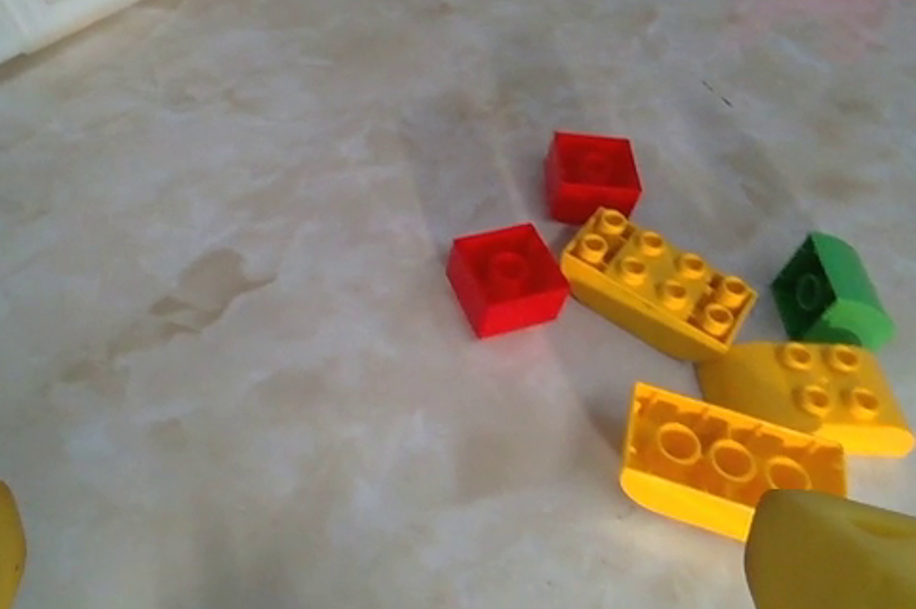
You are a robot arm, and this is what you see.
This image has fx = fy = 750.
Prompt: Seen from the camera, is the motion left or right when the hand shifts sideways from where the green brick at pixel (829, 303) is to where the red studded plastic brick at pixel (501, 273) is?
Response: Left.

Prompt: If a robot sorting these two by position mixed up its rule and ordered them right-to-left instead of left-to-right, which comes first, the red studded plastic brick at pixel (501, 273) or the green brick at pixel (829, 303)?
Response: The green brick.

